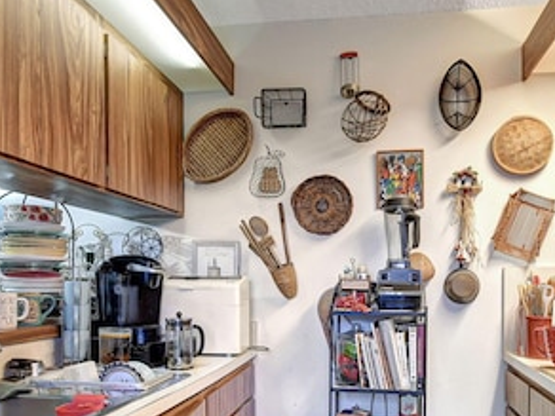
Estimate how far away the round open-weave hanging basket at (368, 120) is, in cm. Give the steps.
Opposite edges: (365, 89), (365, 143)
Actual size ≈ 26.6 cm
Size in the image = 143 − 89 = 54 px
Focal length ≈ 500 px
Distance from the camera = focal length × actual size ÷ size in the image = 500 × 26.6 ÷ 54 = 246.3 cm
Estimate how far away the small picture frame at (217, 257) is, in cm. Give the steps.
Opposite edges: (193, 259), (241, 259)
Actual size ≈ 24.7 cm
Size in the image = 241 − 193 = 48 px
Distance from the camera = focal length × actual size ÷ size in the image = 500 × 24.7 ÷ 48 = 257.3 cm
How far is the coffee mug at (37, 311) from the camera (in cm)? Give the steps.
Opposite edges: (17, 309), (60, 309)
Actual size ≈ 16.3 cm
Size in the image = 60 − 17 = 43 px
Distance from the camera = focal length × actual size ÷ size in the image = 500 × 16.3 ÷ 43 = 189.5 cm
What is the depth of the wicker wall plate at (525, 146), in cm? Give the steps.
Opposite edges: (489, 146), (553, 146)
Actual size ≈ 30.9 cm
Size in the image = 553 − 489 = 64 px
Distance from the camera = focal length × actual size ÷ size in the image = 500 × 30.9 ÷ 64 = 241.4 cm
